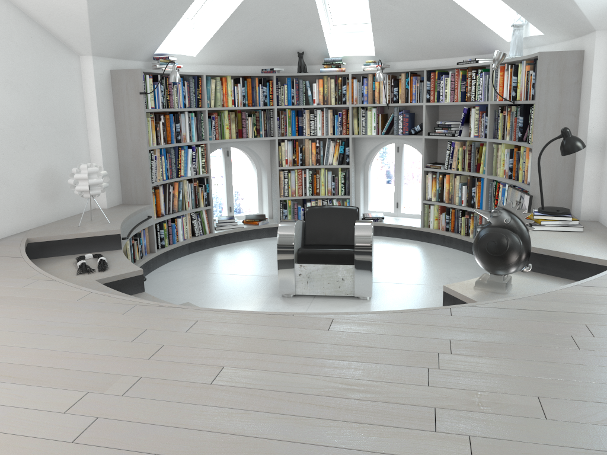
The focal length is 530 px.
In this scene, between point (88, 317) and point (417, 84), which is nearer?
point (88, 317)

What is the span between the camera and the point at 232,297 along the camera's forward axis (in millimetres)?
4689

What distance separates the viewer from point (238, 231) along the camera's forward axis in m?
6.56

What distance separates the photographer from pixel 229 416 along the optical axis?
66.1 inches

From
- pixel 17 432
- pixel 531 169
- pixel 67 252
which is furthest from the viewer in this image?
pixel 531 169

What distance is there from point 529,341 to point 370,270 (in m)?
2.34

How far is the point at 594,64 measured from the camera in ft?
13.2

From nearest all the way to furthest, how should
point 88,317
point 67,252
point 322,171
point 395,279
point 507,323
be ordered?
1. point 507,323
2. point 88,317
3. point 67,252
4. point 395,279
5. point 322,171

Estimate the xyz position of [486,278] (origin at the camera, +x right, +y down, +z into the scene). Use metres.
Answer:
(1.14, 0.42, 3.28)

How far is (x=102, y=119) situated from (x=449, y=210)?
3903 millimetres

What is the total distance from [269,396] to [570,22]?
12.8ft

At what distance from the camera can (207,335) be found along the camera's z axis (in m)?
2.29

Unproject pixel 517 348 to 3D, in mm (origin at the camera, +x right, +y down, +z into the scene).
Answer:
(854, 545, 2100)

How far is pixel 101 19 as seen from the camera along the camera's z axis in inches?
176

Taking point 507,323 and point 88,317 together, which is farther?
point 88,317

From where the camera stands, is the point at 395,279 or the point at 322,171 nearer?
the point at 395,279

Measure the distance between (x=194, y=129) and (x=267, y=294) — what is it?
2320mm

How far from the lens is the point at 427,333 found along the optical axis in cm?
225

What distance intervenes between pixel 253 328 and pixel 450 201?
13.8 ft

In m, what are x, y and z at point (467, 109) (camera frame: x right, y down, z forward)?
(1.78, -1.11, 5.71)

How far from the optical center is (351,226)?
4.91 m

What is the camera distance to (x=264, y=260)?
576cm

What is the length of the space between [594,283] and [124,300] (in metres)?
2.49
